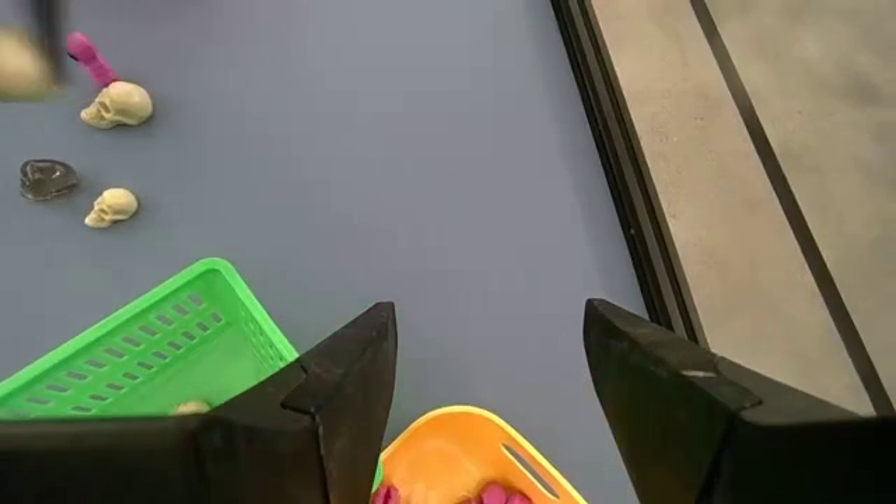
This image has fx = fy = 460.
The green tray at (x=191, y=343) sits 6.5 in from the gripper's fingertips.
The cream skull at (x=122, y=104) sits 9.6 in from the gripper's fingertips.
